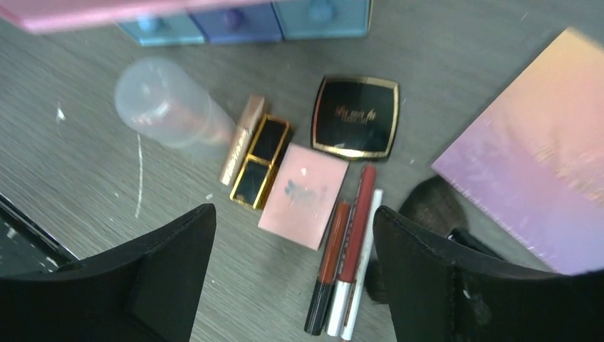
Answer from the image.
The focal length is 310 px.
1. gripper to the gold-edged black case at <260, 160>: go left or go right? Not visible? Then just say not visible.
left
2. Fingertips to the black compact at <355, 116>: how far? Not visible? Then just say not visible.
12.1 centimeters
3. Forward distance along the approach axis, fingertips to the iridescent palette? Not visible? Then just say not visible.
6.5 centimeters
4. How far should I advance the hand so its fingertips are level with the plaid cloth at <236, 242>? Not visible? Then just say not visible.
not visible
